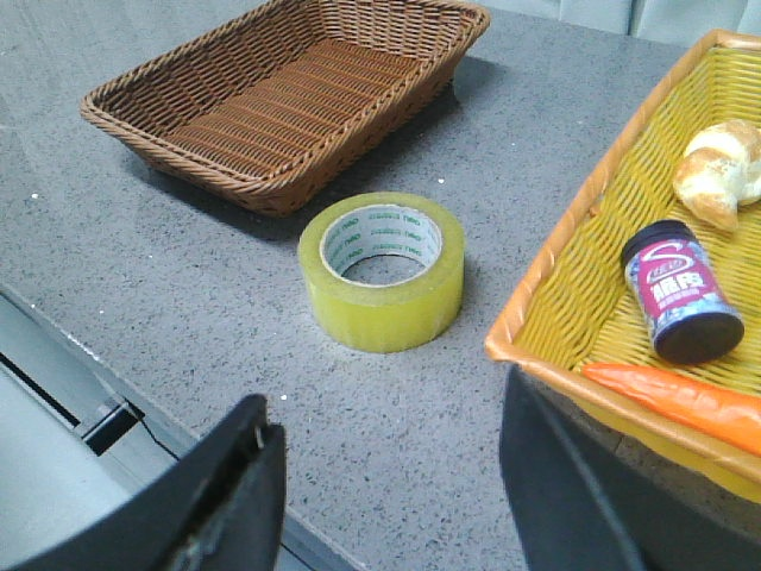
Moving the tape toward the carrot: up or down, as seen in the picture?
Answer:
down
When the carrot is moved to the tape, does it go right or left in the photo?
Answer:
left
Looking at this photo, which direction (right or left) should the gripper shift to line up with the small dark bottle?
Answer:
right
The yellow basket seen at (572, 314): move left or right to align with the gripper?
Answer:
left
